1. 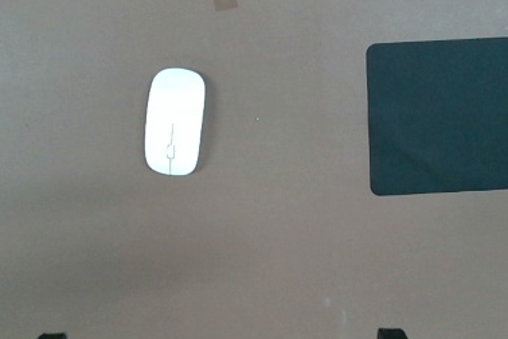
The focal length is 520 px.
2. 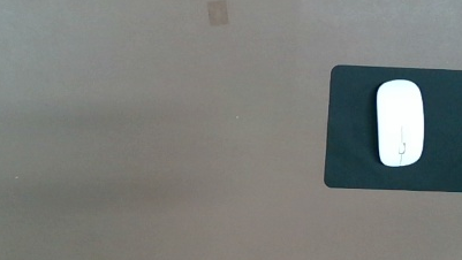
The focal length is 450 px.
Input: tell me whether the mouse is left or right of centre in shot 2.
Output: right
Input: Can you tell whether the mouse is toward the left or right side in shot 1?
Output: left
